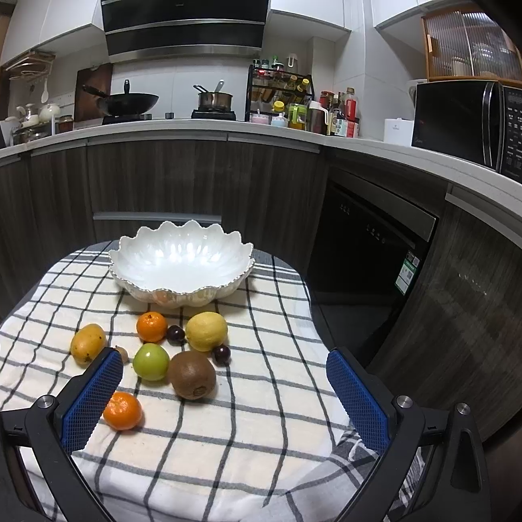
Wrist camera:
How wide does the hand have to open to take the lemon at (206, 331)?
6.1 cm.
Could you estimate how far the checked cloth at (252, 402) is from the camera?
28.1 cm.
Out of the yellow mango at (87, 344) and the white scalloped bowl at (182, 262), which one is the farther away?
The white scalloped bowl.
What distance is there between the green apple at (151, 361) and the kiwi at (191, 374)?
5.4 cm.
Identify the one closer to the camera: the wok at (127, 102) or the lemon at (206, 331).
The lemon.
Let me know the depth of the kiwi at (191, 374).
26.1 cm.
